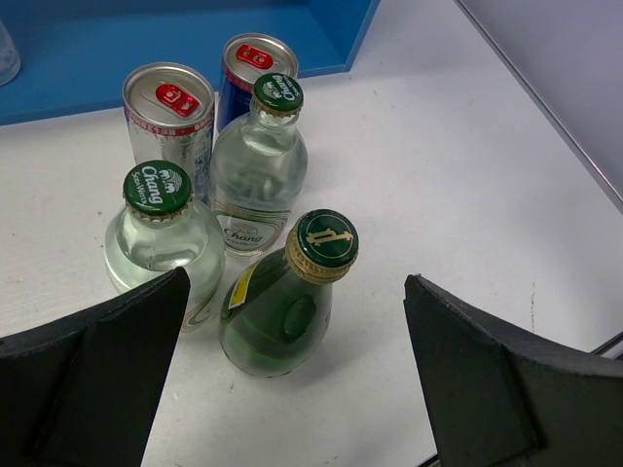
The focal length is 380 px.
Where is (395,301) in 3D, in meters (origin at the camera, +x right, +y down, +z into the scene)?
(0.080, 0.061, 0.356)

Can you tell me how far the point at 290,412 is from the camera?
0.289 metres

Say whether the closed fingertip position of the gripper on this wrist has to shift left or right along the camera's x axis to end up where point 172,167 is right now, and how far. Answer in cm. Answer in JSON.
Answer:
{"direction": "left", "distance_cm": 5.3}

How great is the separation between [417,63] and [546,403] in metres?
0.555

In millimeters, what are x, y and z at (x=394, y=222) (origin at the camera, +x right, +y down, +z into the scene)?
(88, -14, 397)

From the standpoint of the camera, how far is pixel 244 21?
1.502ft

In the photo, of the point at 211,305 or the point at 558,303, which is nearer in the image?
the point at 211,305

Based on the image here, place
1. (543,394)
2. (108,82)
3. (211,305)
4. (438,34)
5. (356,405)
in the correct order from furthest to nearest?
(438,34) > (108,82) > (356,405) > (211,305) > (543,394)

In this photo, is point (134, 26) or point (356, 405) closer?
point (356, 405)

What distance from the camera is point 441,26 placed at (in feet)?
1.960

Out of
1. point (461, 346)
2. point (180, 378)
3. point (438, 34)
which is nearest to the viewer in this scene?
point (461, 346)

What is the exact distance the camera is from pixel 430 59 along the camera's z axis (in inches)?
21.53

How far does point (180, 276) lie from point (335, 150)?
0.305 meters

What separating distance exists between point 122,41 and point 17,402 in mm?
427

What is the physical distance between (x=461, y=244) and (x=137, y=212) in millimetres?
346

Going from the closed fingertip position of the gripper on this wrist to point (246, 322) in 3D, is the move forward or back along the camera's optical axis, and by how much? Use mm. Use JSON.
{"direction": "forward", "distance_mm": 60}

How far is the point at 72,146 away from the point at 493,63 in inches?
23.27

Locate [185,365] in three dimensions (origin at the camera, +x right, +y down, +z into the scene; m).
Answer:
(-0.093, 0.097, 0.283)

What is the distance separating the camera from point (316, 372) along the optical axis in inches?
12.12

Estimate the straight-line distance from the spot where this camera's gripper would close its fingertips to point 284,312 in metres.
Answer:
0.049

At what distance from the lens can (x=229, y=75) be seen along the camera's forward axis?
25.0cm

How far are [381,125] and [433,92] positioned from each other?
4.67 inches

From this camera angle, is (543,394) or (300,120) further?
(300,120)

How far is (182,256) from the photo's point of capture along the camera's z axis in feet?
0.615

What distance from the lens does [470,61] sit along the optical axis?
574 mm

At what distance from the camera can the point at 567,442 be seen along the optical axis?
59mm

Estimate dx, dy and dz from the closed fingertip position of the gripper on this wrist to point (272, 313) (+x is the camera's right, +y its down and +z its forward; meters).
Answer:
(-0.014, 0.022, 0.047)
